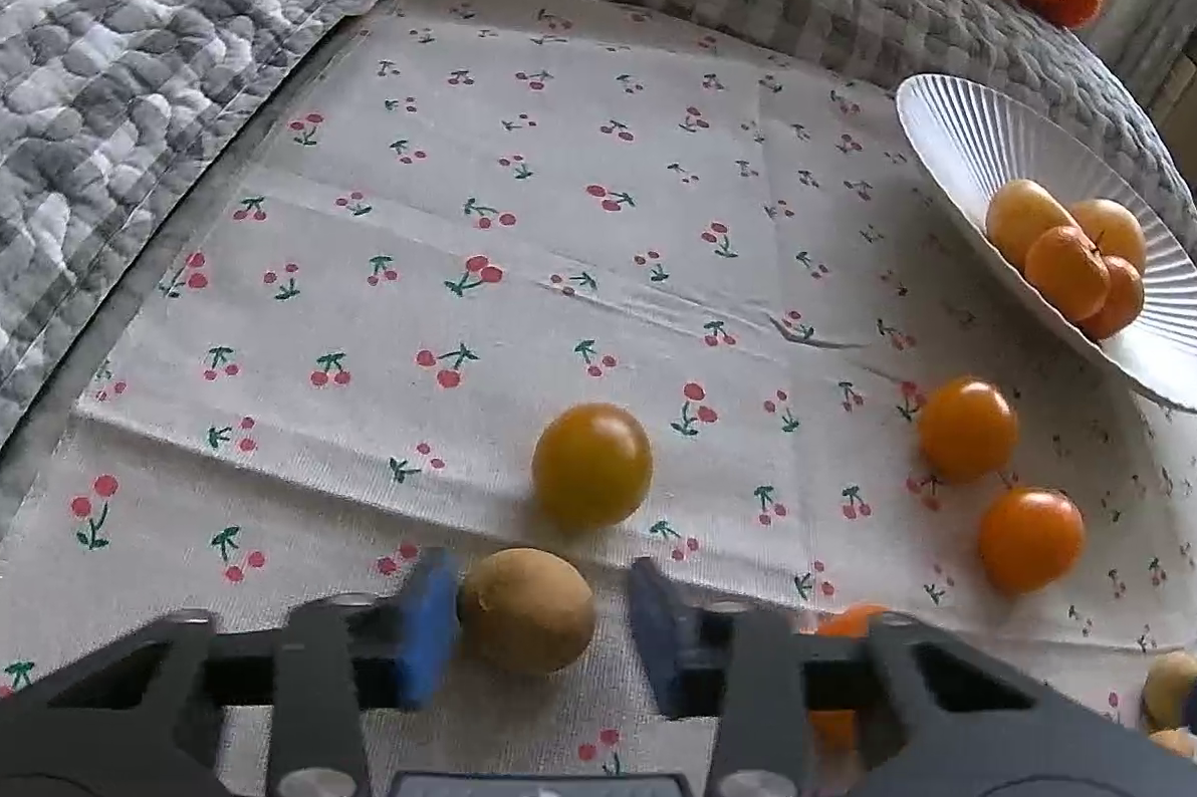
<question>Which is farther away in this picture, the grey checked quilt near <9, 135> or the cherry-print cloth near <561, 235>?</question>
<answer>the cherry-print cloth</answer>
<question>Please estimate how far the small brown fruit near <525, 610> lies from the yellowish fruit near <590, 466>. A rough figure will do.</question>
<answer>0.04 metres</answer>
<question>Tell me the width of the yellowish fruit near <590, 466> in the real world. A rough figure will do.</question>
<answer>0.03 metres</answer>
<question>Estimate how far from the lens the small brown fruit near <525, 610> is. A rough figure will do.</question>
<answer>0.15 metres</answer>
